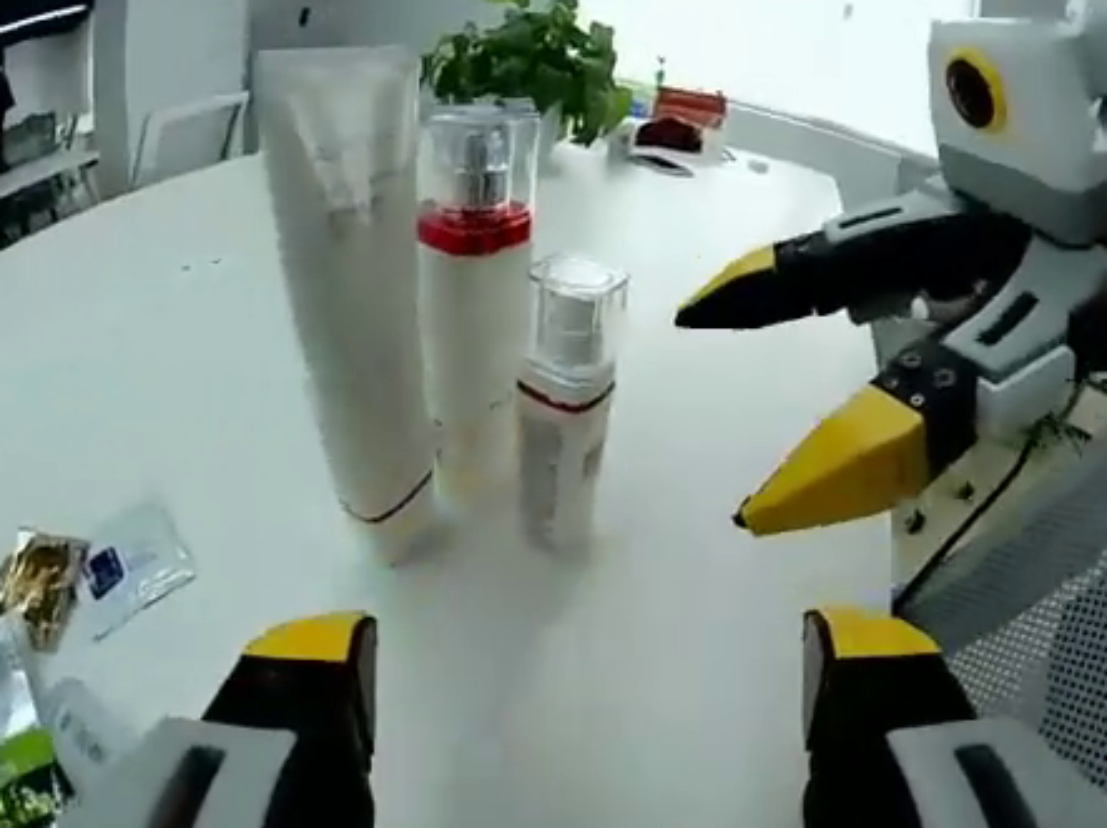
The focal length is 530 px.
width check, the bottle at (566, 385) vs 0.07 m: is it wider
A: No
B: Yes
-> A
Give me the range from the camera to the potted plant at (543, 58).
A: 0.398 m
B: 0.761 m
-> B
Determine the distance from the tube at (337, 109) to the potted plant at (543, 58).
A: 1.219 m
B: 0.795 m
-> B
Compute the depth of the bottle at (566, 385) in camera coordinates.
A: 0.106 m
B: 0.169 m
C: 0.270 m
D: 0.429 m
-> B
